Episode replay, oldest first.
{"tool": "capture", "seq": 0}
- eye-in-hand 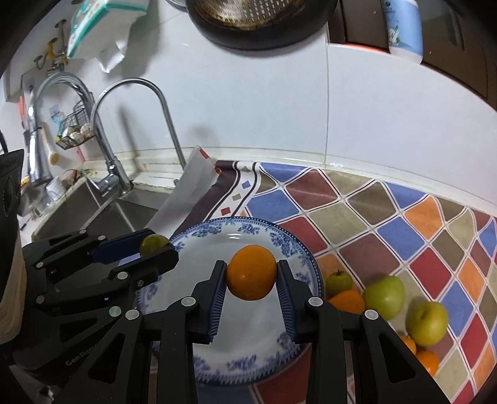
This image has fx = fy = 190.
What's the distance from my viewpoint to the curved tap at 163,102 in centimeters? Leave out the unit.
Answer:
22.6
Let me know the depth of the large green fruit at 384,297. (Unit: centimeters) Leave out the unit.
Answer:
13.5
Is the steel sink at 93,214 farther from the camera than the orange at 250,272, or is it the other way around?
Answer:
steel sink
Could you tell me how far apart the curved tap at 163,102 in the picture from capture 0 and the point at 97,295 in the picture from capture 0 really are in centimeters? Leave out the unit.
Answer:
26.5
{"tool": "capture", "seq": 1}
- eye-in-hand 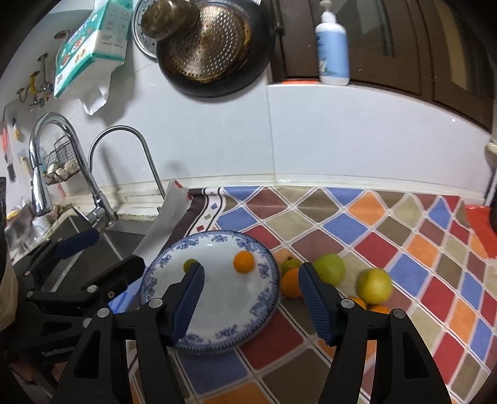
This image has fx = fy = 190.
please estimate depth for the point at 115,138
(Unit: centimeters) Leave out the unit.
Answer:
41.3
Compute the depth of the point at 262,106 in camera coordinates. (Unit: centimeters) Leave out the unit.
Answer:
32.0
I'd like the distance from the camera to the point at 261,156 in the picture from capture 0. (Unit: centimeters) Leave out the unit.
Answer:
34.2
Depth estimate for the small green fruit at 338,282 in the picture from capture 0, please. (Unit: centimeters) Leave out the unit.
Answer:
17.6
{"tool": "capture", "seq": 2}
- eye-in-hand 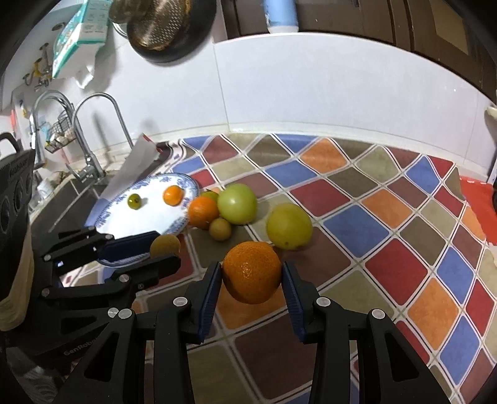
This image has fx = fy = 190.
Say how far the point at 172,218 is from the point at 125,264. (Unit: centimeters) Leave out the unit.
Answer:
9.8
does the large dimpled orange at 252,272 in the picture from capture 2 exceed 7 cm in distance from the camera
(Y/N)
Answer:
Y
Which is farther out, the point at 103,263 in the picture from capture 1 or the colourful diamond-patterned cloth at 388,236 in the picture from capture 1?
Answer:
point at 103,263 in the picture from capture 1
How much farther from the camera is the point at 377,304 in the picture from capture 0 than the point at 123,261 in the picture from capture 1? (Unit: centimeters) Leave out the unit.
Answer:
3.3
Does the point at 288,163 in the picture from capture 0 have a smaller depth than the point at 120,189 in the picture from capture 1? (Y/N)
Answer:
Y
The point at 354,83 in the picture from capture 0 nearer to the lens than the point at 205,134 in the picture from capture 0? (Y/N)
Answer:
Y
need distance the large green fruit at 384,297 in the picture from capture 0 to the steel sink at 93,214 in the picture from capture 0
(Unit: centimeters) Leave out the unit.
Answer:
63.9
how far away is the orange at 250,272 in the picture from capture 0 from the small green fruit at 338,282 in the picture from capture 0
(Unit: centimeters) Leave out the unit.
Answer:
12.1
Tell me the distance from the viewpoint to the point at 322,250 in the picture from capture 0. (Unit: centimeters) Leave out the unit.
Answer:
23.5
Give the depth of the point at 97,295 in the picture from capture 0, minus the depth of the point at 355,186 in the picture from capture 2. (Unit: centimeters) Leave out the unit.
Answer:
-20.6
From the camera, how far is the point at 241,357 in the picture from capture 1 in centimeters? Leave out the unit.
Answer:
18.1
